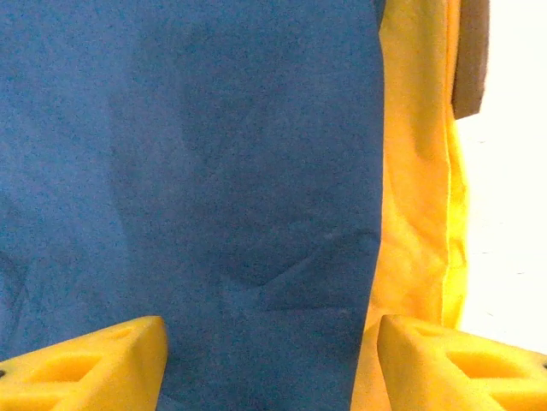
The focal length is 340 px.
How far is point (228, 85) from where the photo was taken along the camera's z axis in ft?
0.321

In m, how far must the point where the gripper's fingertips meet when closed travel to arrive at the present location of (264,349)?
0.013

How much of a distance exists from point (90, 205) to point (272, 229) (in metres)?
0.061

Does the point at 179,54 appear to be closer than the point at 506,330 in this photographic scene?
Yes

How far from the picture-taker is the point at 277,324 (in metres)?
0.101

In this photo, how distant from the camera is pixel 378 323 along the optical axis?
0.336ft

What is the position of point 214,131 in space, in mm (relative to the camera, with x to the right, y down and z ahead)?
(-16, -22, 100)

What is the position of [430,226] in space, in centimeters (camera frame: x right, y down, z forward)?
(4.5, 0.6, 9.3)

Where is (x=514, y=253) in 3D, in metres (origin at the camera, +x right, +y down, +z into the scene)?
(0.087, 0.017, 0.118)

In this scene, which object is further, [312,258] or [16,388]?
[312,258]

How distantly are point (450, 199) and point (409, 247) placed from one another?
1.7 centimetres

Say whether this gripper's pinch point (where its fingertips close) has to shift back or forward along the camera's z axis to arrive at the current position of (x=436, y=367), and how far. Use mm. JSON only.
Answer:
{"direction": "back", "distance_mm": 29}

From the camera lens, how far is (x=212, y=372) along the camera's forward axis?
0.106m

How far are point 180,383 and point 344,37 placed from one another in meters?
0.114

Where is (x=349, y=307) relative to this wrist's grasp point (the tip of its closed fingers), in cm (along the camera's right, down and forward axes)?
(2.3, -0.6, 0.5)

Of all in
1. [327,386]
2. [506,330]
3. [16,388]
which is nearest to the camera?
[16,388]

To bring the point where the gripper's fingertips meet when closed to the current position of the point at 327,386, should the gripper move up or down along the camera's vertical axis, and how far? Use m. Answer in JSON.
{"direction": "down", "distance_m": 0.019}

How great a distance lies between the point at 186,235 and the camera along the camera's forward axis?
0.104 meters

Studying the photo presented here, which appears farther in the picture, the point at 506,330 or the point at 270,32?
the point at 506,330

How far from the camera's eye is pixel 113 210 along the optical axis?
10.9cm

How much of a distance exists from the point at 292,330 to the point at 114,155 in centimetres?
7.8

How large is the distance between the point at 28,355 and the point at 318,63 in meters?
0.097

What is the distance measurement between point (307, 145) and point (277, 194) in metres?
0.017

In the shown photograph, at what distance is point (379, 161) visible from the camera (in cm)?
9.3

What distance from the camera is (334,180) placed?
9.6cm

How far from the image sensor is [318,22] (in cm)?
8.9

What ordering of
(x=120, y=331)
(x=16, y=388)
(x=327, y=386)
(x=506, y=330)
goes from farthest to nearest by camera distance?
(x=506, y=330), (x=327, y=386), (x=120, y=331), (x=16, y=388)
